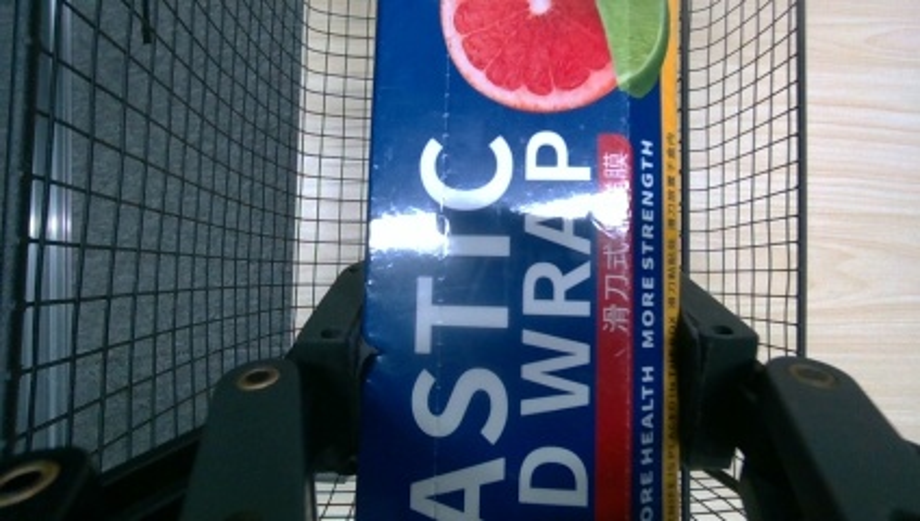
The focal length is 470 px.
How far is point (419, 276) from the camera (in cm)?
7.6
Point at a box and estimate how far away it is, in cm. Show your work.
Position in the image: (519, 428)
Opposite edges: (369, 259), (675, 261)
Size in the image = √((675 - 369)² + (261 - 259)²) = 306 px
Actual size ≈ 4.9 cm
Depth = focal length · actual size / size in the image = 470 · 4.9 / 306 = 7.5 cm
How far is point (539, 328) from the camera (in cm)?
7.4
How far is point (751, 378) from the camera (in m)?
0.073
